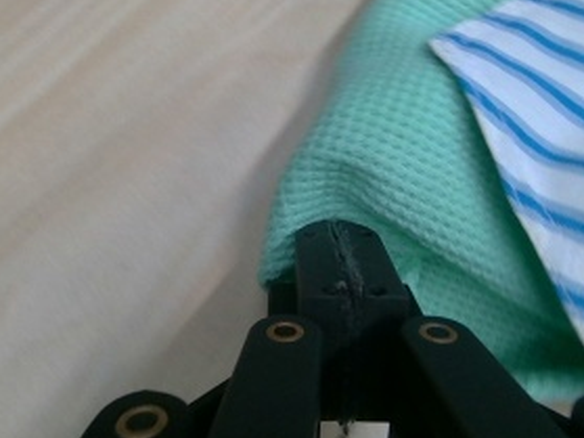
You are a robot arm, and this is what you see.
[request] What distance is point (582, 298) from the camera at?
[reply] 98 millimeters
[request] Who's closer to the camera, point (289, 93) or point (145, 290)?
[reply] point (145, 290)
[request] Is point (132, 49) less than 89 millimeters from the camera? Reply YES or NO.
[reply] NO
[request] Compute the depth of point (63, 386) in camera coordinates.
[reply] 102 millimeters
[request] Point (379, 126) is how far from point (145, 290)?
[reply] 67 millimeters
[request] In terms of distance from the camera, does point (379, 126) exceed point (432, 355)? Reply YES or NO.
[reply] YES
